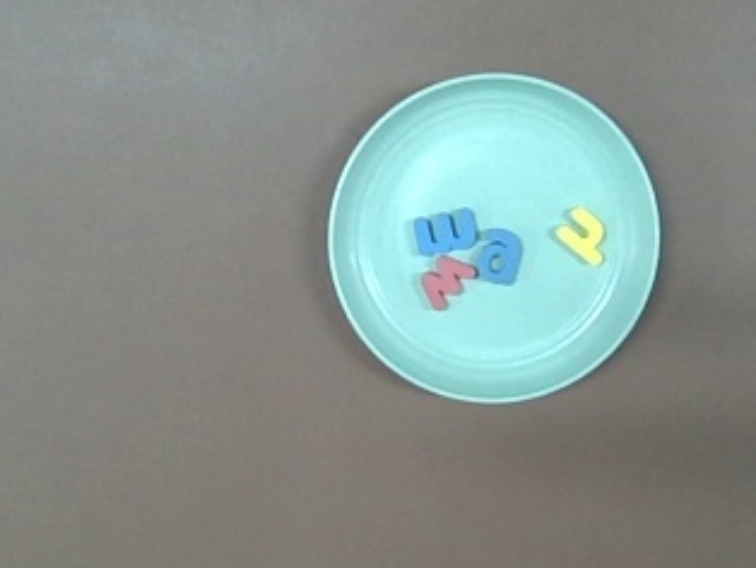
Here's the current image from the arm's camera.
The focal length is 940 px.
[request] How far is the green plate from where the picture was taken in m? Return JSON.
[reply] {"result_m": 0.594}
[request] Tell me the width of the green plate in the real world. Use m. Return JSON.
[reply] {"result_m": 0.200}
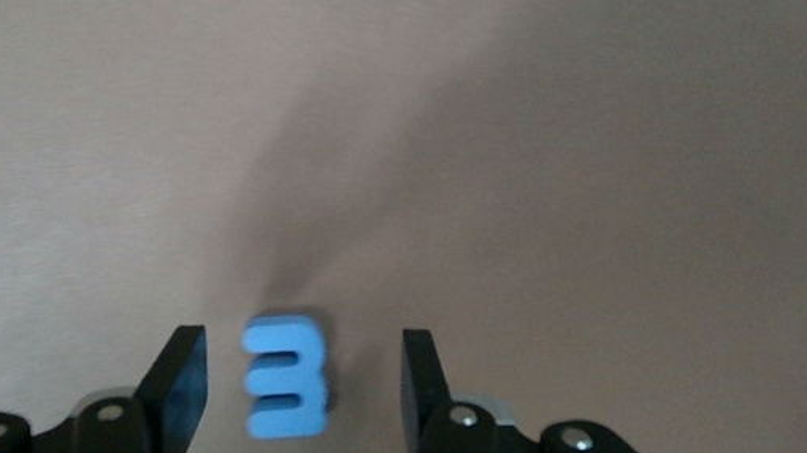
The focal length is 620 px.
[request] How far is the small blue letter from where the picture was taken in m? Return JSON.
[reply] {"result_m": 0.187}
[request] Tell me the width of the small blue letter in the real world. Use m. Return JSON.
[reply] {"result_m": 0.025}
